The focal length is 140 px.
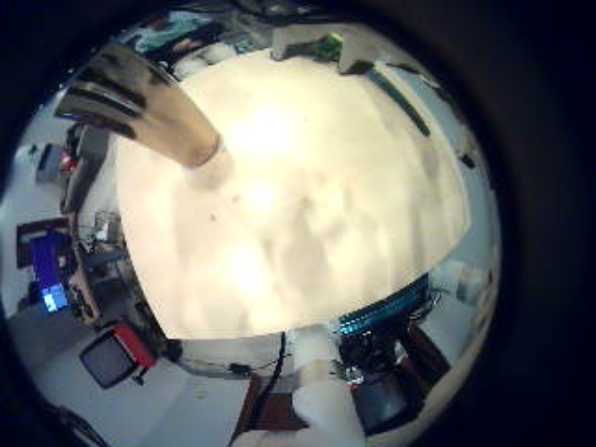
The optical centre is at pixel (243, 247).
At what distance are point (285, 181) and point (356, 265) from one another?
7.97 inches

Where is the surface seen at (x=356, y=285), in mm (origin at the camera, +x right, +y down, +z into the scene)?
(215, 74, 220)

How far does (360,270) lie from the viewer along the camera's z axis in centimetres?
21.5

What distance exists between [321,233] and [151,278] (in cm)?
41.8

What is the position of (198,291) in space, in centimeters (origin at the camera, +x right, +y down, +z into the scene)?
(-10.8, 10.0, 30.1)

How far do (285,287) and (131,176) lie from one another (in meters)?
0.505

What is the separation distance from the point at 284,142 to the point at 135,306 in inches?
74.18

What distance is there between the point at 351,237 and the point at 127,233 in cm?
55.0

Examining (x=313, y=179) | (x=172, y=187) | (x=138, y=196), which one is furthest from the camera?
(x=138, y=196)

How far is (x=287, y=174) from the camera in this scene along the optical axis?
0.223m

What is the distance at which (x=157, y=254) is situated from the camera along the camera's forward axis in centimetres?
31.4

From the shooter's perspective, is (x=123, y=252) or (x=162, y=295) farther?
(x=123, y=252)

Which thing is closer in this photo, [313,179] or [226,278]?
[313,179]

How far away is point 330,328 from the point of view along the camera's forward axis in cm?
26.5

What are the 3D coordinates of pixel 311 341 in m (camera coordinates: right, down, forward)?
(0.136, 0.194, 0.236)

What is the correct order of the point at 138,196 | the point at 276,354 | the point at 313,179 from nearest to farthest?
1. the point at 313,179
2. the point at 138,196
3. the point at 276,354

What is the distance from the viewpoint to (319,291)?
0.240 m

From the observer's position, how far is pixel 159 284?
1.076 ft

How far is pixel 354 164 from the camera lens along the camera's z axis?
189mm

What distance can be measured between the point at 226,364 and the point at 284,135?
1816mm

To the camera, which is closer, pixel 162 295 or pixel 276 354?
pixel 162 295

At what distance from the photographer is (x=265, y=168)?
0.753 feet

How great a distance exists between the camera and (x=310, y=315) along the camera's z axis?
0.823 ft
